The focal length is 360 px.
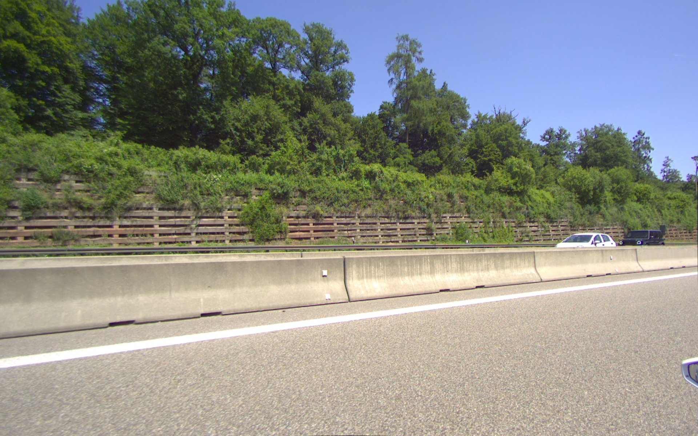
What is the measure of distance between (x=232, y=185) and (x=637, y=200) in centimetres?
7262

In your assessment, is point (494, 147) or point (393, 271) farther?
point (494, 147)

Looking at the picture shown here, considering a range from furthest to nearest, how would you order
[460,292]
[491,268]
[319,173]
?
1. [319,173]
2. [491,268]
3. [460,292]

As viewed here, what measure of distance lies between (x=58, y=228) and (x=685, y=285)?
1183 inches

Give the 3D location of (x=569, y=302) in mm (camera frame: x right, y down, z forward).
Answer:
(4103, 1484, 6744)

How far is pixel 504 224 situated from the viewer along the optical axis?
44.9 metres

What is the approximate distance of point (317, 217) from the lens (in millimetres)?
31844

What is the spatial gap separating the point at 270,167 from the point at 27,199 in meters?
16.2

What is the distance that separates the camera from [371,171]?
36.3 m

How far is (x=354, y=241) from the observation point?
97.7ft

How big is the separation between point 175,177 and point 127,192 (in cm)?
321

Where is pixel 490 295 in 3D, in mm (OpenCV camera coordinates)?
(2800, 1460, 7218)

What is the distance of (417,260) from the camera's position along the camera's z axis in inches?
309

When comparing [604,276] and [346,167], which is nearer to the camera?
[604,276]

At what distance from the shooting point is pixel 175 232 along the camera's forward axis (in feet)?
85.3

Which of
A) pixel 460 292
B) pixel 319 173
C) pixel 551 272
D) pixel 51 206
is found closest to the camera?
pixel 460 292

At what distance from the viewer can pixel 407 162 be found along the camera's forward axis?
6006 cm

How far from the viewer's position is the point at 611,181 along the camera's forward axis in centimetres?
6078

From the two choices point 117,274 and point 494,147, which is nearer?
point 117,274

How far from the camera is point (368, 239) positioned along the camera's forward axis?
104 feet

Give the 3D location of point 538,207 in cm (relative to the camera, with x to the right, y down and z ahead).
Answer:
(2548, -170, 4880)

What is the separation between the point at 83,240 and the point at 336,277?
2357cm

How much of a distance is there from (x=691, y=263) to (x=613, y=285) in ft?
29.4
